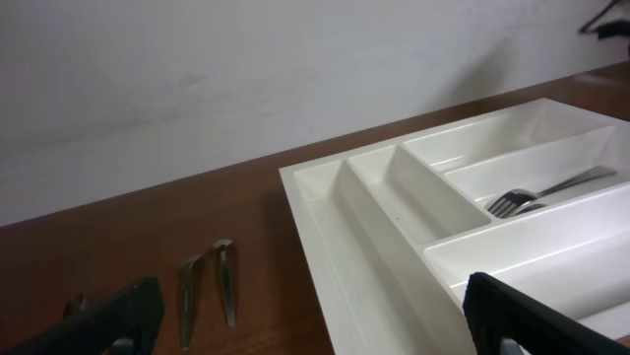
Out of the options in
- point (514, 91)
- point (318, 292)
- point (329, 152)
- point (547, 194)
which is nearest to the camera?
point (318, 292)

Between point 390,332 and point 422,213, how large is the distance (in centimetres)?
16.8

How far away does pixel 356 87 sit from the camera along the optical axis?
0.618m

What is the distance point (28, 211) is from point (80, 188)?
97 millimetres

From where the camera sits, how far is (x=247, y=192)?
0.515 m

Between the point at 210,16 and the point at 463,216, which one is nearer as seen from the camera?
the point at 463,216

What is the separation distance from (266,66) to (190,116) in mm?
161

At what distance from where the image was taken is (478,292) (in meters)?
0.088

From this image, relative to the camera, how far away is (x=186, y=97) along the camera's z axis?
1.806 ft

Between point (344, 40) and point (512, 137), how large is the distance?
1.069 feet

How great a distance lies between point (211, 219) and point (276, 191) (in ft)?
0.344

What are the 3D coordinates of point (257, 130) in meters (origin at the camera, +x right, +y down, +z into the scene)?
(-0.112, -0.090, 0.606)

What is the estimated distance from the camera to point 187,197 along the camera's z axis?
1.765ft

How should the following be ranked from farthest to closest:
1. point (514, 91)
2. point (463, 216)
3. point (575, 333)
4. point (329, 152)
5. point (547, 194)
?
point (514, 91), point (329, 152), point (547, 194), point (463, 216), point (575, 333)

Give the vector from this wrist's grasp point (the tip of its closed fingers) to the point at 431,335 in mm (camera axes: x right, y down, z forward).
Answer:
(94, 93, 161)

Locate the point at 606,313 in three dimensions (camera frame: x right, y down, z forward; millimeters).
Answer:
(206, 95, 224)

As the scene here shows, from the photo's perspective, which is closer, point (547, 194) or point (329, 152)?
point (547, 194)

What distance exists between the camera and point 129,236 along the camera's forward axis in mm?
466

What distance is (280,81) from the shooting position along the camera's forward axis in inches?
22.78

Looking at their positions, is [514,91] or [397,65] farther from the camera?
[514,91]

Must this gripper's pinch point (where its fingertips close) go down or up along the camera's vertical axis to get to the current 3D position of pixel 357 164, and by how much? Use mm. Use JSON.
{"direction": "up", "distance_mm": 54}

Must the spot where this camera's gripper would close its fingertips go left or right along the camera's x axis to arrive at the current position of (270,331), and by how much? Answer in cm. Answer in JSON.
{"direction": "left", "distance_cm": 4.1}

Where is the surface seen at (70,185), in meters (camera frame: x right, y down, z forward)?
(-0.438, 0.013, 0.563)

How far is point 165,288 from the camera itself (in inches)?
14.12

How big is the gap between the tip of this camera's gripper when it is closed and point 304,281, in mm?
248

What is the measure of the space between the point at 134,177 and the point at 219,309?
0.380m

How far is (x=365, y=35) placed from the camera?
0.582 m
